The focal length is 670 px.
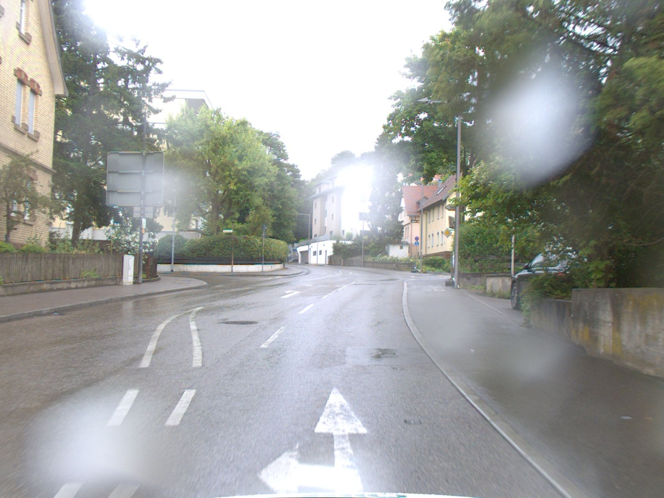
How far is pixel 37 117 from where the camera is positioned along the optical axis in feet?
82.2

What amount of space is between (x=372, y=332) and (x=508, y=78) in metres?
5.39

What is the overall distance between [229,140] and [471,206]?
36.0 metres

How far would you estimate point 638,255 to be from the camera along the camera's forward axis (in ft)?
42.2

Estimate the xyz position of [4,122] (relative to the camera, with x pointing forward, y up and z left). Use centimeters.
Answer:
(2188, 397, 1080)

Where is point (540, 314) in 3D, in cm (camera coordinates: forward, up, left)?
(1323, -123, -408)

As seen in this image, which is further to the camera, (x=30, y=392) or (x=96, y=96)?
(x=96, y=96)

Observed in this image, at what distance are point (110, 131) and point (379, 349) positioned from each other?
25.0 m

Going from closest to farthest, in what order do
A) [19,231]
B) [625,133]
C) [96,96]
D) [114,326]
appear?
1. [625,133]
2. [114,326]
3. [19,231]
4. [96,96]

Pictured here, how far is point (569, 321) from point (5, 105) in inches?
748

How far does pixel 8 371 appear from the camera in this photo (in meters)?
8.27

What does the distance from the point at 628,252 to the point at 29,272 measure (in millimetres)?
15540

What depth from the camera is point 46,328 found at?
42.3 feet

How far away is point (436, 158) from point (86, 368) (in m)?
29.7

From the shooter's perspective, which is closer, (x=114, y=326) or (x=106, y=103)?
(x=114, y=326)

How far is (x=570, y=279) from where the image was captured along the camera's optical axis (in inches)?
523

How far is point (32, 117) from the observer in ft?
80.9

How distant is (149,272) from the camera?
32.0 metres

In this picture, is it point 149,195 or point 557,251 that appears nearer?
point 557,251

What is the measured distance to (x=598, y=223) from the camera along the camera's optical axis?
32.8 feet

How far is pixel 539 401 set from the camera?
6827 millimetres

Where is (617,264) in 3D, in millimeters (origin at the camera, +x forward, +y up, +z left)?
(12007, -259, -5069)

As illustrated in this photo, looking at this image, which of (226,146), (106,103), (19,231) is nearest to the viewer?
(19,231)
